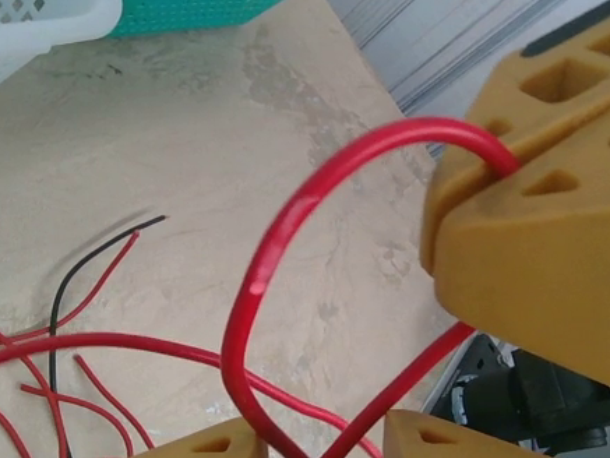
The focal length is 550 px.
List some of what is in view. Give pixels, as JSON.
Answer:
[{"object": "red cable", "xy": [271, 247]}]

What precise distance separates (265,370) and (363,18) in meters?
0.55

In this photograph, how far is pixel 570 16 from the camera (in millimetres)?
619

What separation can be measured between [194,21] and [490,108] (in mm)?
441

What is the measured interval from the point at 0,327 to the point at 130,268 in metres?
0.09

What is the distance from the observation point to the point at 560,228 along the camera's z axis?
2.38 inches

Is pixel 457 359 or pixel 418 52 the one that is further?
pixel 418 52

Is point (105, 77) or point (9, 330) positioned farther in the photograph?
point (105, 77)

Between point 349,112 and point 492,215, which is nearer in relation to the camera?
point 492,215

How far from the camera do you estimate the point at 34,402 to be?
0.943 feet

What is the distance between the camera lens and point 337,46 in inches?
26.10

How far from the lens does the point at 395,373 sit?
0.48 m

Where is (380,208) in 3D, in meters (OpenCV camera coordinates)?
(0.079, -0.021, 0.572)

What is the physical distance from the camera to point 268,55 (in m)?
0.56

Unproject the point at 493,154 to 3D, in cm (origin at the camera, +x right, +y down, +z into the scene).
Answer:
(2.3, -0.9, 6.6)

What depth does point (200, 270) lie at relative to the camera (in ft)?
1.29

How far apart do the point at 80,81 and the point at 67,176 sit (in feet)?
0.27

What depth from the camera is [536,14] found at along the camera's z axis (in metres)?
0.64
